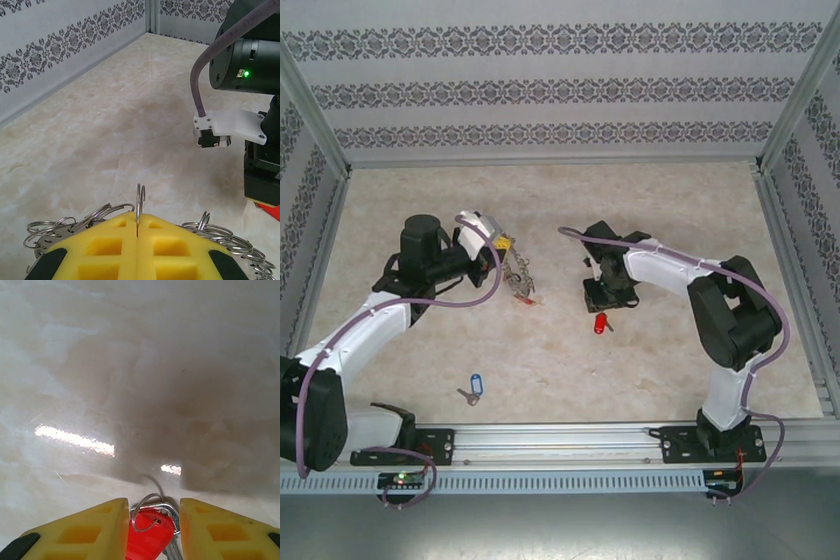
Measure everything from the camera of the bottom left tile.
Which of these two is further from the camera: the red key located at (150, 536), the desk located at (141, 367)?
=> the red key
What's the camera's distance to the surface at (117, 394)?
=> Its depth is about 3.6 inches.
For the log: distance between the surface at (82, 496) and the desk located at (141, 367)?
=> Around 2.7 inches.
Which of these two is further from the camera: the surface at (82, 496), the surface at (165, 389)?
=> It's the surface at (82, 496).
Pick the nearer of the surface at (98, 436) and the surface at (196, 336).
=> Pretty sure it's the surface at (196, 336).
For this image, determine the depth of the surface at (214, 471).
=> Roughly 3.8 inches.
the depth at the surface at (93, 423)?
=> I'd say 3.9 inches.
